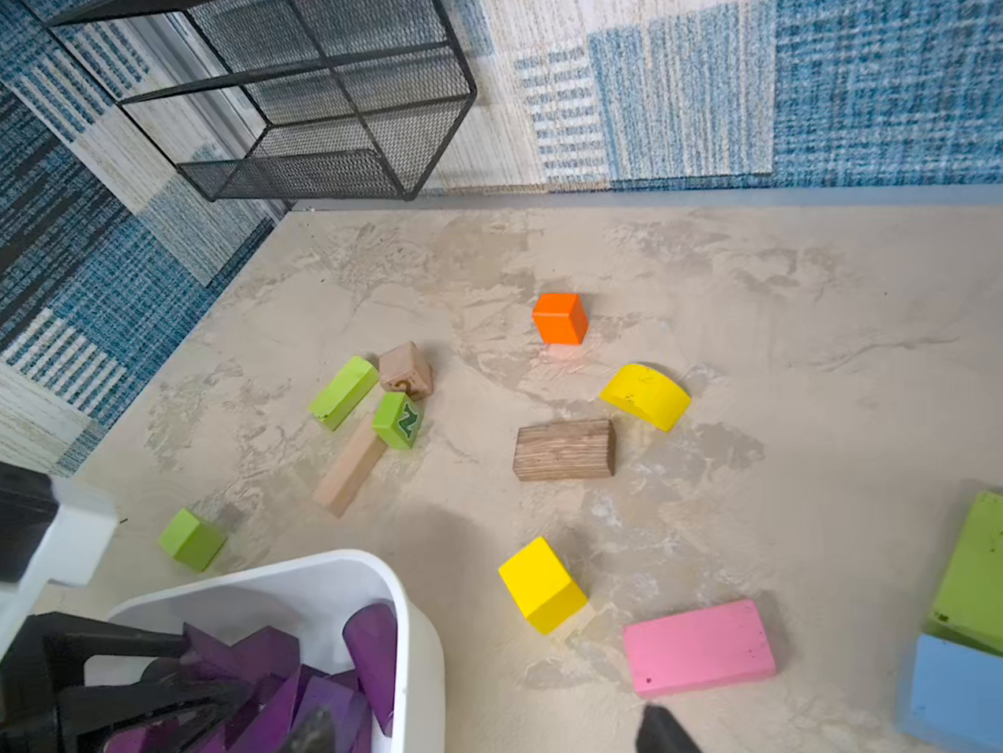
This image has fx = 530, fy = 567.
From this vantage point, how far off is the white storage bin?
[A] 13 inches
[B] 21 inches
A
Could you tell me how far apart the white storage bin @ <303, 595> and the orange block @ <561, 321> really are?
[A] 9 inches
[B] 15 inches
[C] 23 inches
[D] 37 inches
A
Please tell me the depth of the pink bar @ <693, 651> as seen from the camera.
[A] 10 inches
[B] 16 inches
A
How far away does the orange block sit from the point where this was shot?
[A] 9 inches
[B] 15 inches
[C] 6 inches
B
